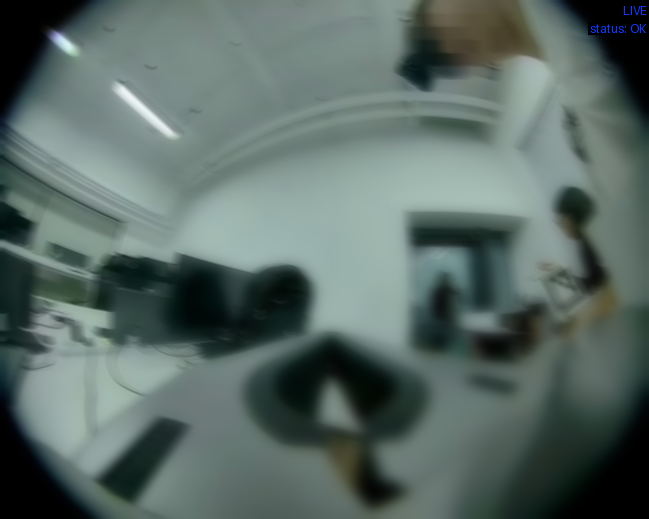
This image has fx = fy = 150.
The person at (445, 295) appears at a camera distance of 107.6 centimetres.
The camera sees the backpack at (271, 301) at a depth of 57.5 centimetres.
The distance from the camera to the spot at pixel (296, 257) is 126.5 centimetres.
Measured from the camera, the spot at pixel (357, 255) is 110.4 centimetres away.
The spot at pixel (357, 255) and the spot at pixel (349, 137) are 145.0 centimetres apart.
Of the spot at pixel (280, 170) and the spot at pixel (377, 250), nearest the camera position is the spot at pixel (377, 250).
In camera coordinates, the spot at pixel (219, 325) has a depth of 68.3 centimetres.
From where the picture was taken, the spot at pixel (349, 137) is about 149.9 centimetres away.
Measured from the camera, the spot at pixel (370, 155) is 132.9 centimetres away.
